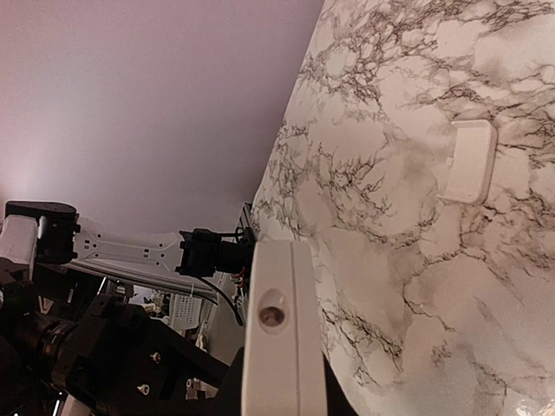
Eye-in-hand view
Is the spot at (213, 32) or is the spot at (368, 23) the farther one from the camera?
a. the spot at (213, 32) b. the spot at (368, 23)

a

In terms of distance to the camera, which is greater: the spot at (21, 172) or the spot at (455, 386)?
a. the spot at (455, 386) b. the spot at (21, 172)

b

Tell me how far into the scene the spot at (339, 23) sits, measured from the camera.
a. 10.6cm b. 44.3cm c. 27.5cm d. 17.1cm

b

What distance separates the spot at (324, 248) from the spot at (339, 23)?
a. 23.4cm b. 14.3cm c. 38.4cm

c

